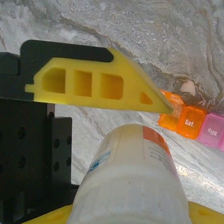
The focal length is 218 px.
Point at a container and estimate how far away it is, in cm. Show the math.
Pixel: (206, 128)
Opposite edges: (206, 145), (219, 116)
Size in the image = √((219 - 206)² + (145 - 116)²) = 32 px
Actual size ≈ 4.0 cm
Depth = focal length × actual size / size in the image = 218 × 4.0 / 32 = 27.2 cm
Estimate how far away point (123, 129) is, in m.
0.117
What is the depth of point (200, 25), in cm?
26.7
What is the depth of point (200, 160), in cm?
31.0
